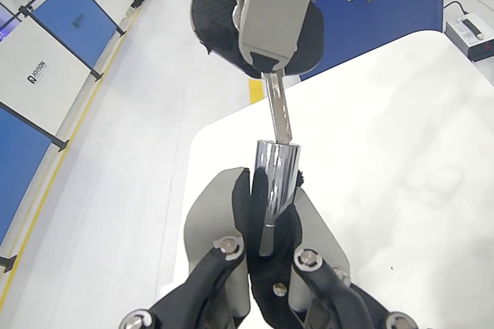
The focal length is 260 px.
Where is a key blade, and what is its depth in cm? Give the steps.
Location: (280, 113)
Opposite edges: (272, 74), (283, 144)
Size in the image = √((283 − 272)² + (144 − 74)²) = 71 px
True size ≈ 3.0 cm
Distance from the camera = focal length × true size / size in the image = 260 × 3.0 / 71 = 11.0 cm
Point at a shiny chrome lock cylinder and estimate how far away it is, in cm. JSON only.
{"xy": [276, 174], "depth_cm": 10.8}
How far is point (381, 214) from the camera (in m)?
0.364
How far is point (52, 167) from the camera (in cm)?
277.9
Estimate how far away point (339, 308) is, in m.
0.074
